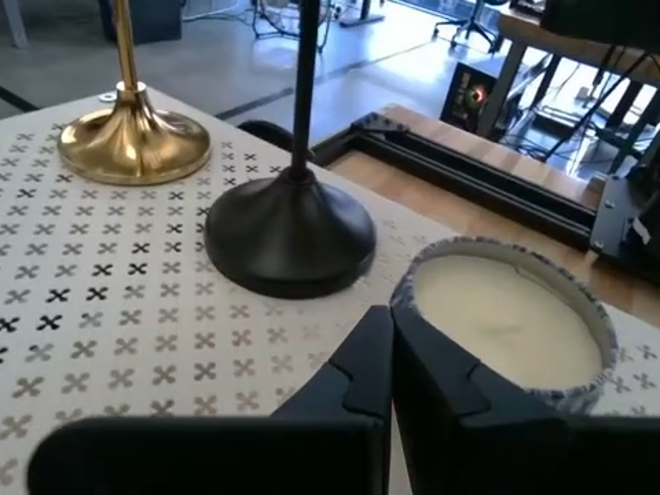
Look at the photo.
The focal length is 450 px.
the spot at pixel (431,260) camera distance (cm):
15
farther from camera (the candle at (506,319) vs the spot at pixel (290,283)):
spot at pixel (290,283)
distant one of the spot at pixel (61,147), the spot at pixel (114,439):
spot at pixel (61,147)
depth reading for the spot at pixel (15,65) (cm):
281
